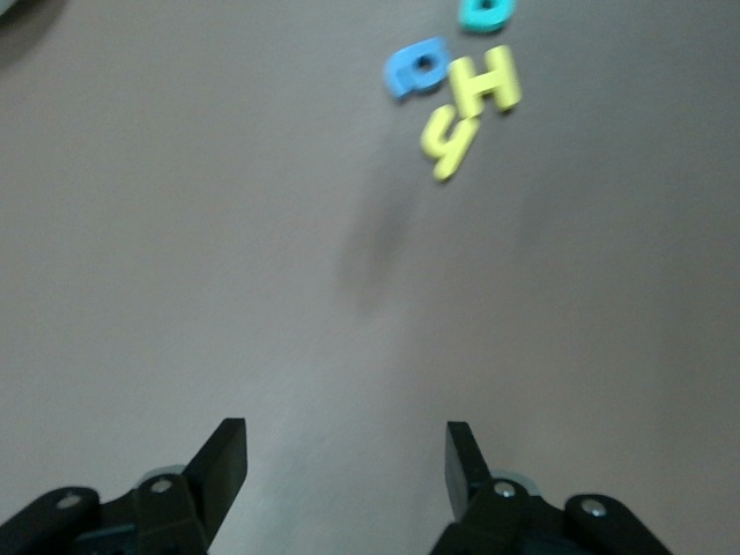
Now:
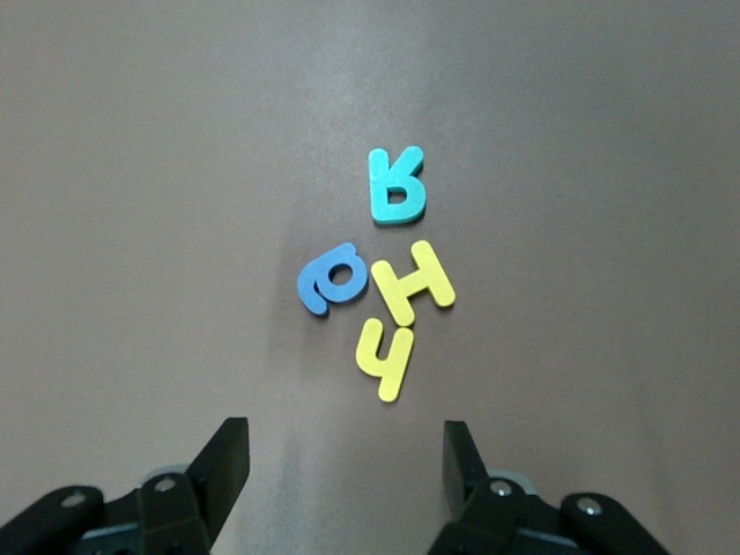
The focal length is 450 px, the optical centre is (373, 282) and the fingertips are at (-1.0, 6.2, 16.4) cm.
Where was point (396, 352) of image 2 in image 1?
[456, 139]
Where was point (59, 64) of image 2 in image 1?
out of view
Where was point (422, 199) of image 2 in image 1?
[506, 10]
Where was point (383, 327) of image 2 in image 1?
[448, 119]
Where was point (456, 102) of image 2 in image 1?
out of view
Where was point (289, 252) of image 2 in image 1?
[383, 39]
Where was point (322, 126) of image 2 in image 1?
out of view
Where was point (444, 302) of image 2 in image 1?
[507, 103]
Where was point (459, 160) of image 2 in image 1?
out of view
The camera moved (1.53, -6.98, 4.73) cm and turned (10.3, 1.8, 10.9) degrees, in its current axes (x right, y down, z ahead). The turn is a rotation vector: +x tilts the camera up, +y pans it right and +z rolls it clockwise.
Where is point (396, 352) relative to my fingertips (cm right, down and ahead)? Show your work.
Same point in image 1: (456, 139)
Lens distortion: small
Without the rotation = (456, 139) rotated by (-10.3, -1.8, -10.9) degrees = (419, 213)
Shift in y = 213 - 352 = -139 px
Pixels from centre = 213 - 282 = -69 px
Depth = (focal length × move down - pixels from centre × move ahead) / shift = (450 × (-6.98) - (-69) × 4.73) / (-139) = (-3141 - (-326.37)) / (-139) = -2814.63 / (-139) = 20.2 cm
Right of the camera = (x - centre x) × depth / focal length = (396 - 373) × 20.2 / 450 = 1.0 cm
Down from the camera = (y - centre y) × depth / focal length = (352 - 282) × 20.2 / 450 = 3.1 cm
Offset = (right, down, depth) - fingertips = (1.0, 3.1, 20.2) - (-1.0, 6.2, 16.4) = (2.0, -3.1, 3.8) cm
Between the fingers? no
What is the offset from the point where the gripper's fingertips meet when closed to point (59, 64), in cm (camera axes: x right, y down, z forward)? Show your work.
Same point in image 1: out of view, so can't triangulate
Depth by eye ≈ 23.0 cm
Right of the camera ≈ -16.3 cm
Down from the camera ≈ -11.3 cm
Offset = (right, down, depth) - fingertips = (-16.3, -11.3, 23.0) - (-1.0, 6.2, 16.4) = (-15.3, -17.5, 6.6) cm
Between the fingers? no
